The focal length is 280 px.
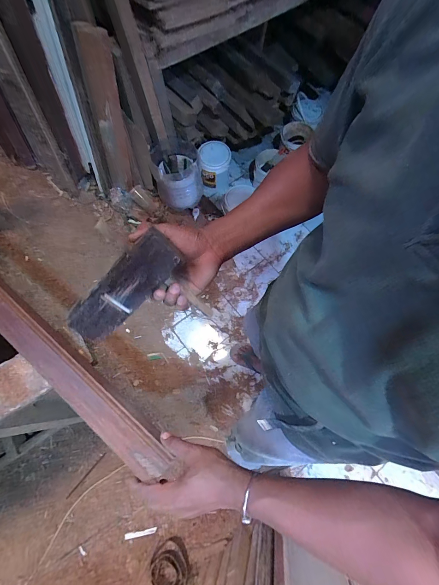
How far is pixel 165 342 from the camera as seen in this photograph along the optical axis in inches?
53.69

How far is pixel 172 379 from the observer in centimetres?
126.7

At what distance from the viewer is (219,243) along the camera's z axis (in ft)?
1.417

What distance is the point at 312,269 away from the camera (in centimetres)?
29.1

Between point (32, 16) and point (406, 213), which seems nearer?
point (406, 213)

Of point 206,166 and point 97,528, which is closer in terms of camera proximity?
point 97,528

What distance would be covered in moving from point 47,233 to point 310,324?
153.2 centimetres

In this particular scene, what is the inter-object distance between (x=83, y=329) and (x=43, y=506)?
1091mm

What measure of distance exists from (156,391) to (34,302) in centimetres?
67.0

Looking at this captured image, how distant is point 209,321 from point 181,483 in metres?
1.039

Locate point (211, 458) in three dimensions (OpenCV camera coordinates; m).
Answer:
(-0.010, 0.226, 0.381)

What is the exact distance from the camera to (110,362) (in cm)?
122.4

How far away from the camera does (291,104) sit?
151.3 cm

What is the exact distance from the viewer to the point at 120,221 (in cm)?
156.6

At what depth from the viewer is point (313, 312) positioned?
0.302m

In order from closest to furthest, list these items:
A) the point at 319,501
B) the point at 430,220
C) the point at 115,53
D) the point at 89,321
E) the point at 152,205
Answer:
1. the point at 430,220
2. the point at 319,501
3. the point at 89,321
4. the point at 115,53
5. the point at 152,205

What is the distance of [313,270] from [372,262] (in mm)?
82

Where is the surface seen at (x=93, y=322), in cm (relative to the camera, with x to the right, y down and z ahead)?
(-18.1, 4.3, 40.1)

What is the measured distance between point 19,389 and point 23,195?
129.9 cm

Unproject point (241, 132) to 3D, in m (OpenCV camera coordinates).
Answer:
(0.112, -0.816, 1.425)

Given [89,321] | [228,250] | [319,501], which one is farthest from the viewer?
[228,250]

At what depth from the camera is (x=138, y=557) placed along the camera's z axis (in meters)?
1.019

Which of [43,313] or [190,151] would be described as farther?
[190,151]
